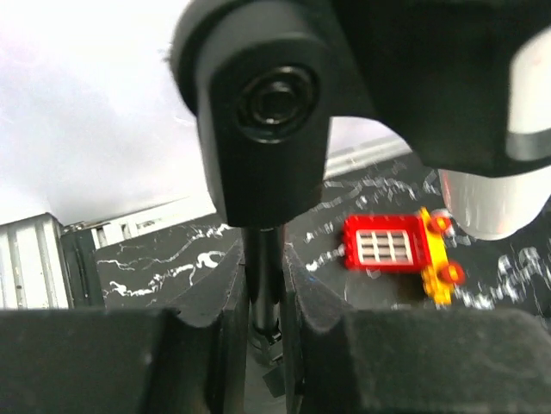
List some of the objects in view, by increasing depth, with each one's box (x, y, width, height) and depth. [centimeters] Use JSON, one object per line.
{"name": "white ribbed metal part", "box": [0, 215, 70, 95], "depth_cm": 38.5}
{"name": "red yellow toy", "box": [344, 208, 121, 96], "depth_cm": 45.3}

